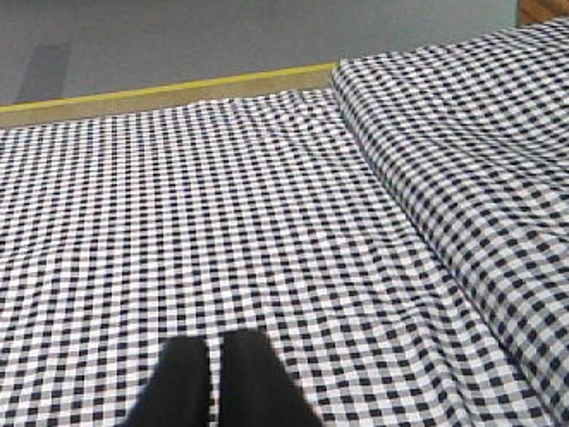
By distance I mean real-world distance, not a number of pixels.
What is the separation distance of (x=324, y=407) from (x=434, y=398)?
0.316ft

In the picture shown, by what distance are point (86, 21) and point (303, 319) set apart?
3289 mm

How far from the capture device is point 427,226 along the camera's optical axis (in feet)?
3.23

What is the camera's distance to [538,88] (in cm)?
119.3

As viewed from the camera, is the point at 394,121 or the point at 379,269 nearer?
the point at 379,269

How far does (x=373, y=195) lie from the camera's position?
3.654ft

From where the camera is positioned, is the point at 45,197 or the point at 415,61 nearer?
the point at 45,197

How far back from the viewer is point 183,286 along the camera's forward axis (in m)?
0.96

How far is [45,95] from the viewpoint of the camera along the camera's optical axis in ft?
9.99

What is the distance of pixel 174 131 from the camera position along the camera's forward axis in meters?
1.35

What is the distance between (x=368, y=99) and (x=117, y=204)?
0.40 meters

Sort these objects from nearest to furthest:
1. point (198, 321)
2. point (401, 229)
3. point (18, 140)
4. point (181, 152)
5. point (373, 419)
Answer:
point (373, 419), point (198, 321), point (401, 229), point (181, 152), point (18, 140)

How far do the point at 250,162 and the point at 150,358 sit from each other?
0.45m

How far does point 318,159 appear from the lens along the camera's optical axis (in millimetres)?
1224

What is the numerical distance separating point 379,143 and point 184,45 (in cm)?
238.7

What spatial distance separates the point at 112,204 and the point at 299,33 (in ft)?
7.85

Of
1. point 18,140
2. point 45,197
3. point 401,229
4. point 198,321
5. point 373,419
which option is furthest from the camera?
point 18,140

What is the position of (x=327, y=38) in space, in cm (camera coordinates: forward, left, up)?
(332.2, -16.7, 68.2)

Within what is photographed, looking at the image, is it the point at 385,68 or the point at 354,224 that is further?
the point at 385,68

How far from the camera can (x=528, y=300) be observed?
0.79 metres

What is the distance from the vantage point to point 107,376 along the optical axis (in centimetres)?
83.0

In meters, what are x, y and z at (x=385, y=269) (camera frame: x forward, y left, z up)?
(0.958, -0.111, -0.062)

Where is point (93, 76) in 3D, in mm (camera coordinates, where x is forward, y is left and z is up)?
(3190, 730, 523)
